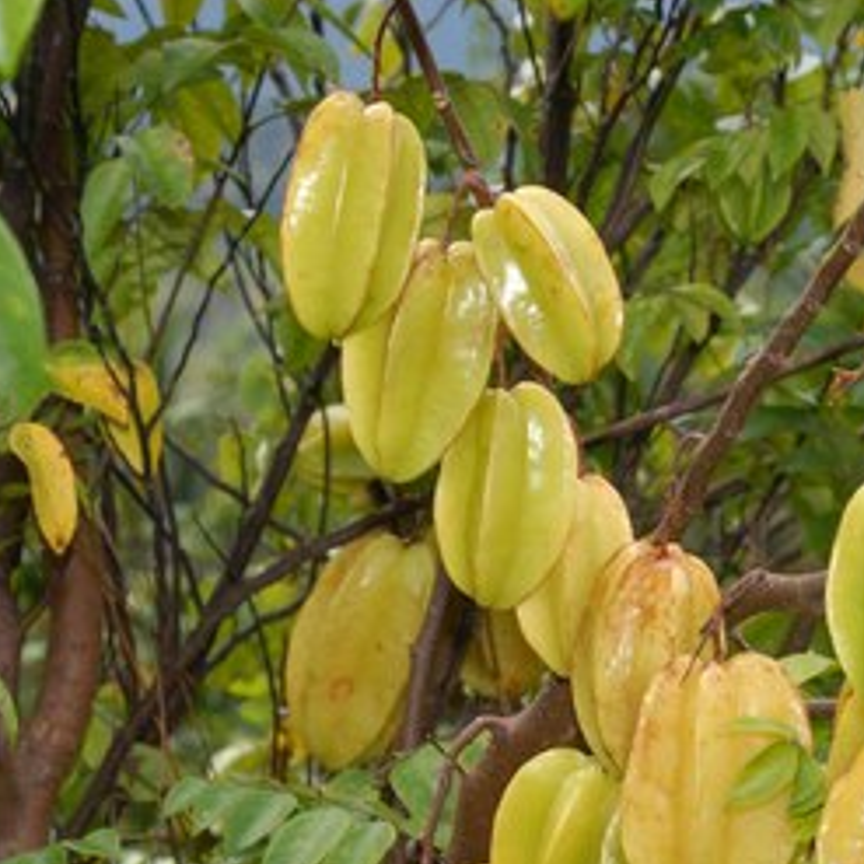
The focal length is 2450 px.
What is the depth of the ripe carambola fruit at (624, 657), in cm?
121.7
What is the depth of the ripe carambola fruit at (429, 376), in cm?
128.7
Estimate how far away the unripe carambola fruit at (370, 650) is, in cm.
188.9
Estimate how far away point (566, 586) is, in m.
1.317
